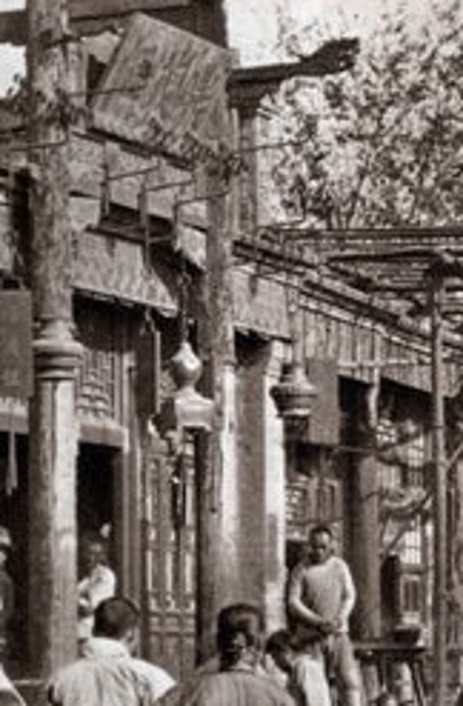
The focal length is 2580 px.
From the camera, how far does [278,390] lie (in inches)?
847

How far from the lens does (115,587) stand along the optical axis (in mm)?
18914

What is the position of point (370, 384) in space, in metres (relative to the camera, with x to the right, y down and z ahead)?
(1.37, 0.31, 25.56)

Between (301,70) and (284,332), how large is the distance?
420 centimetres

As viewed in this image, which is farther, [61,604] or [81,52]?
[81,52]

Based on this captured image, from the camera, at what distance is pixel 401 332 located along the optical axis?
26.7m

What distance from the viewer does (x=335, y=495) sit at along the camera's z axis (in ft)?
83.6

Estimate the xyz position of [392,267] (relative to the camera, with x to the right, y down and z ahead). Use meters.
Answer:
(1.54, -0.82, 24.56)

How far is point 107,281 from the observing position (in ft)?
62.4

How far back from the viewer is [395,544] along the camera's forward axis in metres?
26.5

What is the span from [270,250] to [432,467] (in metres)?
2.94

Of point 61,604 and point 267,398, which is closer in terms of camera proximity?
point 61,604

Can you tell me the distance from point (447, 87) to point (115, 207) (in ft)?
64.3

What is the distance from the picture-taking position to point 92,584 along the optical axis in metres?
17.4

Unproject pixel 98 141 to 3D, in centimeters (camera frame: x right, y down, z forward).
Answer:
(-98, -156, 1905)

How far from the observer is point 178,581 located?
2083 centimetres

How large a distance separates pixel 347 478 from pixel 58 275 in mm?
10823

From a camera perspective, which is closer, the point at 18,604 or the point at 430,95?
the point at 18,604

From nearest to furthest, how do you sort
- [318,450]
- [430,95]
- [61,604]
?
[61,604] < [318,450] < [430,95]

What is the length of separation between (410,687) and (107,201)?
26.2 feet

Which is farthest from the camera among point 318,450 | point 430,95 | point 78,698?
point 430,95

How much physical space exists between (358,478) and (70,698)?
1604 centimetres

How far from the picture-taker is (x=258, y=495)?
21.5m
